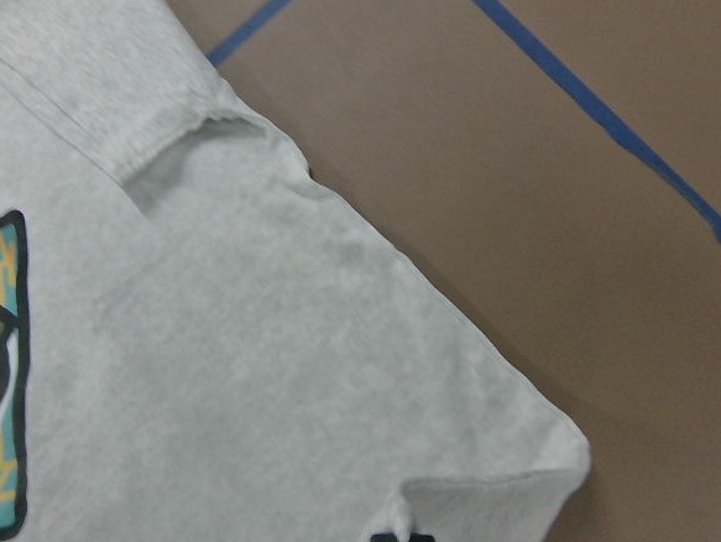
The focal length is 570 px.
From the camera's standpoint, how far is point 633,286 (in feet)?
0.909

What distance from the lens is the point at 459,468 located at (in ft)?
0.884

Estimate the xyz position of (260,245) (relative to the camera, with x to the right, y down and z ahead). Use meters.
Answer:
(-0.054, -0.014, 0.309)

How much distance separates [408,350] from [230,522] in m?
0.123

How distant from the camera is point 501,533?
0.827 ft

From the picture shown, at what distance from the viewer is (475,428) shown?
0.273 meters

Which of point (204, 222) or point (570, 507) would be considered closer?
point (570, 507)

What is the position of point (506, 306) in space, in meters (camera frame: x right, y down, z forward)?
(0.073, 0.018, 0.286)

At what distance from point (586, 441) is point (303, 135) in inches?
8.33

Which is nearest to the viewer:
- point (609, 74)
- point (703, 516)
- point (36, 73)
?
point (703, 516)

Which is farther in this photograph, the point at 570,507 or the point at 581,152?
the point at 581,152

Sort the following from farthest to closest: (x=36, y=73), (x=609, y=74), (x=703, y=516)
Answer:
1. (x=36, y=73)
2. (x=609, y=74)
3. (x=703, y=516)

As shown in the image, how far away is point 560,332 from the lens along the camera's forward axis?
28.0 centimetres

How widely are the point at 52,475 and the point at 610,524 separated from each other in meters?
0.281

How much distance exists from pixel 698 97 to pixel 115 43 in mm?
326

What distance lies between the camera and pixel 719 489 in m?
0.258

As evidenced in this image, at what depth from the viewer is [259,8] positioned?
33.7 cm

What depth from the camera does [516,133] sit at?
299 mm

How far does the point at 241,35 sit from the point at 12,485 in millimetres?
283

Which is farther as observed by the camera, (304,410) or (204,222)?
(204,222)

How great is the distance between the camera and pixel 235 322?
1.001 ft

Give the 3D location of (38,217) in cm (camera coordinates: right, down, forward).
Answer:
(-19.0, -3.2, 33.5)

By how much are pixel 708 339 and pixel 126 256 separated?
0.301m
